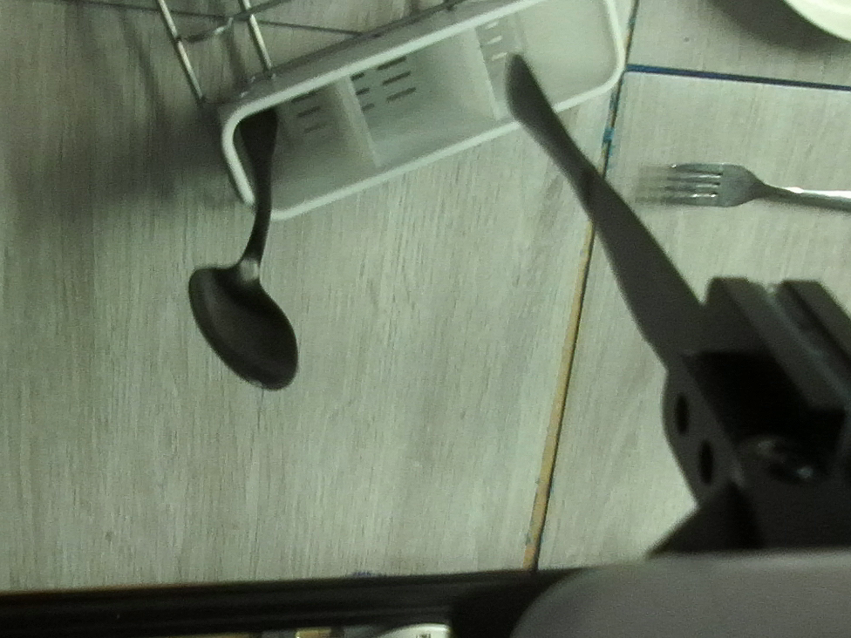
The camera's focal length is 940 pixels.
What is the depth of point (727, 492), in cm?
11.3
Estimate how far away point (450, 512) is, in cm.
55.1
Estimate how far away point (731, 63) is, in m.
0.492
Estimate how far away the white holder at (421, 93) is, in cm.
37.5
